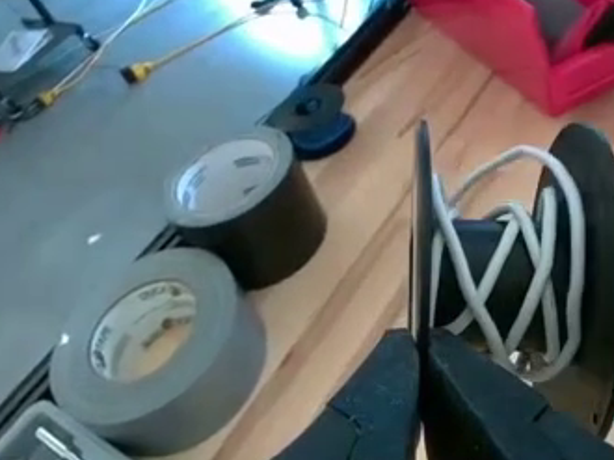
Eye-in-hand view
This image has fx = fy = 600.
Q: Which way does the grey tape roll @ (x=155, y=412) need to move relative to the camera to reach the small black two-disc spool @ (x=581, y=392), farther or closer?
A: closer
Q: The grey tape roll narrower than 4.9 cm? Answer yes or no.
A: no
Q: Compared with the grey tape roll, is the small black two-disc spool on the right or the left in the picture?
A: right
